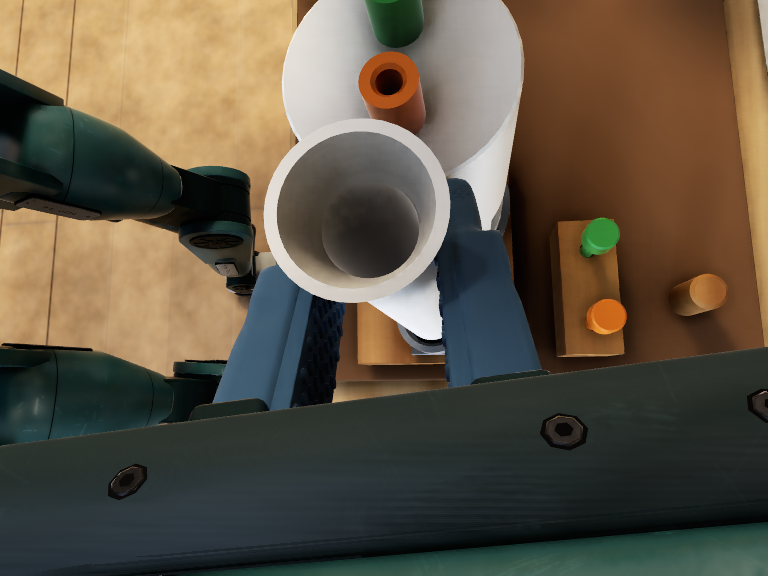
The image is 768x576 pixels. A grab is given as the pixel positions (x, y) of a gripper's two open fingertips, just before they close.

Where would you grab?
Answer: [[674, 264], [706, 332]]

